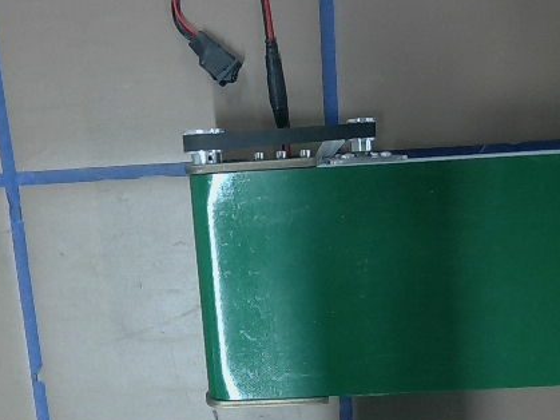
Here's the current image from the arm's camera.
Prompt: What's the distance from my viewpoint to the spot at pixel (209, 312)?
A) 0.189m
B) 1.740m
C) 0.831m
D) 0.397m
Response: D

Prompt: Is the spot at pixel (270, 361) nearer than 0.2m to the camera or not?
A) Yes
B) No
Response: B

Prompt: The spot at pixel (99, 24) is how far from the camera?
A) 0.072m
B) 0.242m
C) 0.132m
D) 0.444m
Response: D

